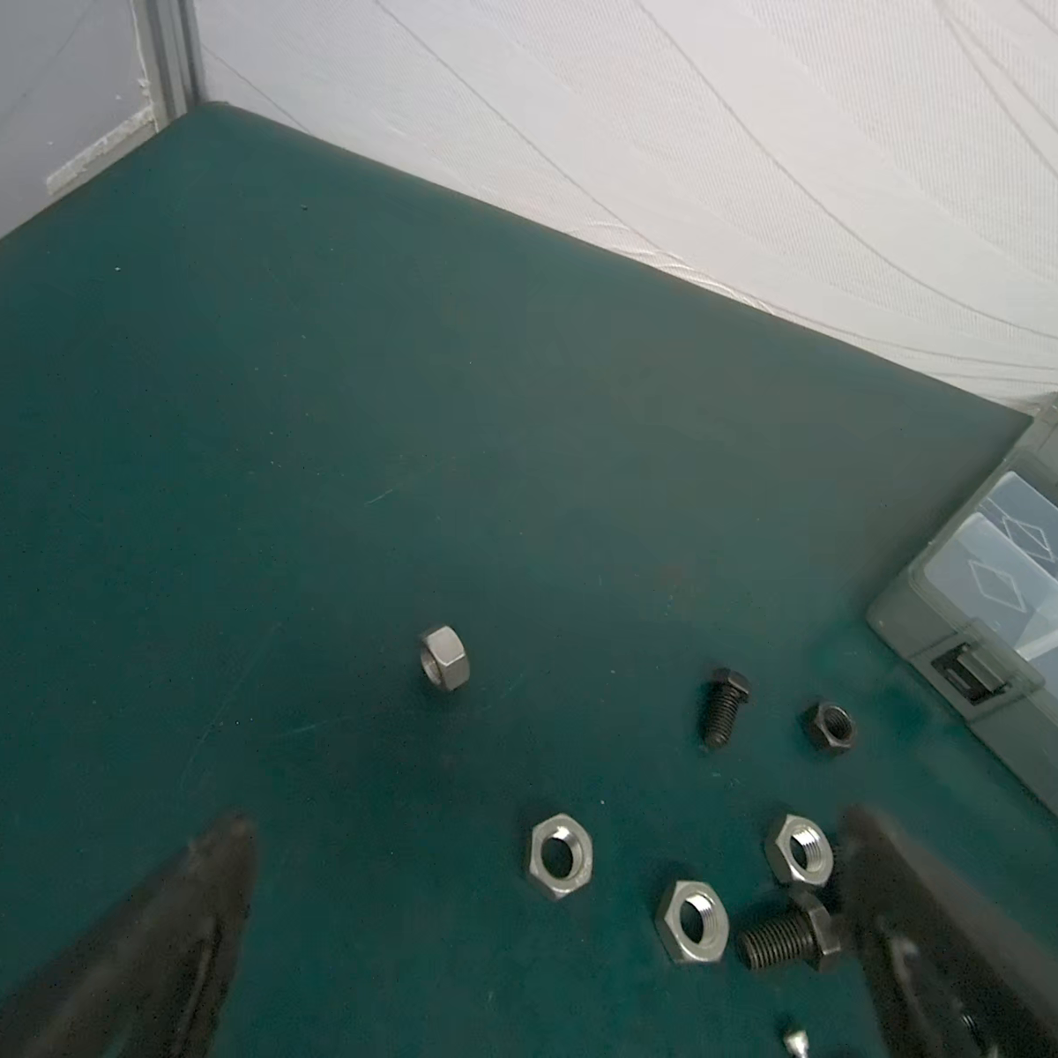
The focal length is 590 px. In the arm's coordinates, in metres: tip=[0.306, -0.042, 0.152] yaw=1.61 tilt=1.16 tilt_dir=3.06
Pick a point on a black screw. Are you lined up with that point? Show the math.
Black screw: at (727, 692)
Going straight down, the gripper lands at: (428, 948)
Gap right in the image: about 0.125 m
Gap up in the image: about 0.093 m
Image right, in the arm's axes = (cos(yaw), sin(yaw)) = (cos(1.61), sin(1.61)) = (-0.039, 0.999)
Image up, in the arm's axes = (-sin(yaw), cos(yaw)) = (-0.999, -0.039)
Move = gap right * image right + gap up * image up = 0.125 * (-0.039, 0.999) + 0.093 * (-0.999, -0.039) = (-0.098, 0.121) m
Goal = tip + move = (0.306, -0.042) + (-0.098, 0.121) = (0.208, 0.079) m
Distance to move = sqrt((-0.098)^2 + 0.121^2) = 0.156 m
Lined up (within 0.02 m)? 0.156 >= 0.02, so no
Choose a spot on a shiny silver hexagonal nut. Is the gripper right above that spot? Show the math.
Shiny silver hexagonal nut: at (445, 663)
Going straight down, the gripper lands at: (428, 948)
Gap right in the image: about -0.007 m (measured parallel to the ground, though from here the point appears right of the landing spot)
Gap up in the image: about 0.087 m
Image right, in the arm's axes = (cos(yaw), sin(yaw)) = (cos(1.61), sin(1.61)) = (-0.039, 0.999)
Image up, in the arm's axes = (-sin(yaw), cos(yaw)) = (-0.999, -0.039)
Move = gap right * image right + gap up * image up = -0.007 * (-0.039, 0.999) + 0.087 * (-0.999, -0.039) = (-0.087, -0.010) m
Goal = tip + move = (0.306, -0.042) + (-0.087, -0.010) = (0.219, -0.052) m
Distance to move = sqrt((-0.087)^2 + (-0.010)^2) = 0.088 m
Lined up (within 0.02 m)? 0.088 >= 0.02, so no
